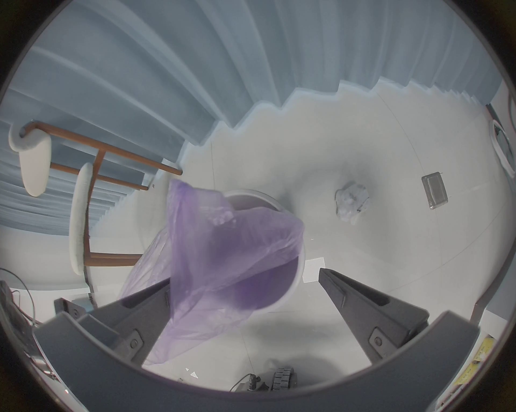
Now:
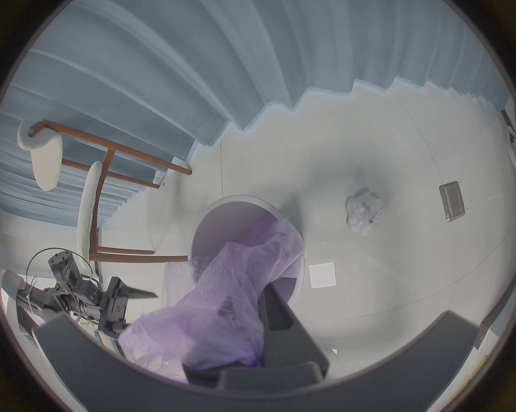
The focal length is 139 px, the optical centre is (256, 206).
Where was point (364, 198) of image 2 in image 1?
[351, 190]
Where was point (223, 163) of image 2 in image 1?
[214, 162]
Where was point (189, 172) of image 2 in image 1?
[180, 172]
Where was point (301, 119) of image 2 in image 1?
[289, 118]
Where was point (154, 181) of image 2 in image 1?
[143, 183]
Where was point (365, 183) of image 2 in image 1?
[352, 177]
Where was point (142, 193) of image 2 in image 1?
[131, 197]
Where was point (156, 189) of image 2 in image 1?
[145, 192]
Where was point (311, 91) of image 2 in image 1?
[298, 91]
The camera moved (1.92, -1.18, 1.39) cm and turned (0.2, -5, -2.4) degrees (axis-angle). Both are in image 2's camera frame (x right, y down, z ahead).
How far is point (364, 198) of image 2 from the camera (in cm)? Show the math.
Match in image 1: (351, 190)
Lens distortion: too large to triangulate
Depth ≈ 30.4 cm
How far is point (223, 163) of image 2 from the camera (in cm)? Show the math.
Match in image 1: (214, 162)
Lens distortion: small
With the camera's turn undone = (214, 162) rotated by (-0.2, 5, 2.4) degrees = (229, 162)
Disparity in x = 229 − 223 = 6 px, too small to triangulate
Depth ≈ 59.0 cm
